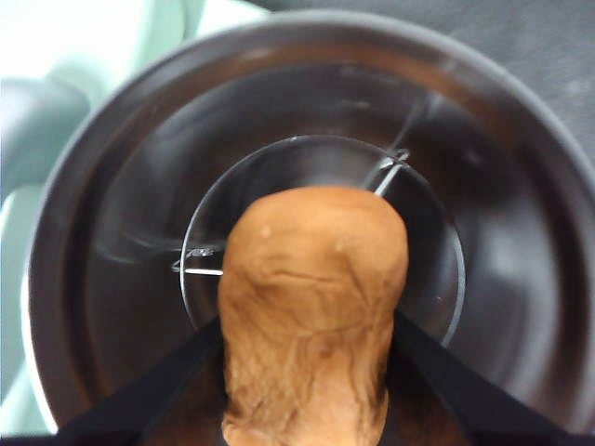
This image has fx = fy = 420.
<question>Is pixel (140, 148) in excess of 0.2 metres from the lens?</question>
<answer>No.</answer>
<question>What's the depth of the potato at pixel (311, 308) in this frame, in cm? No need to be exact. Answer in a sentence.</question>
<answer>The potato at pixel (311, 308) lies at roughly 9 centimetres from the camera.</answer>
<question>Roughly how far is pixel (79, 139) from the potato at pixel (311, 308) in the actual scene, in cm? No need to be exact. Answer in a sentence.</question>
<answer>Measured point to point, pixel (79, 139) and the potato at pixel (311, 308) are 7 centimetres apart.</answer>
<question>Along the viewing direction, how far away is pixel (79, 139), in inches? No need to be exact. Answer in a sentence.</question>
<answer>From where the picture was taken, pixel (79, 139) is about 4 inches away.</answer>
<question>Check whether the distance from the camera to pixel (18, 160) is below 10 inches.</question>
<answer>Yes.</answer>
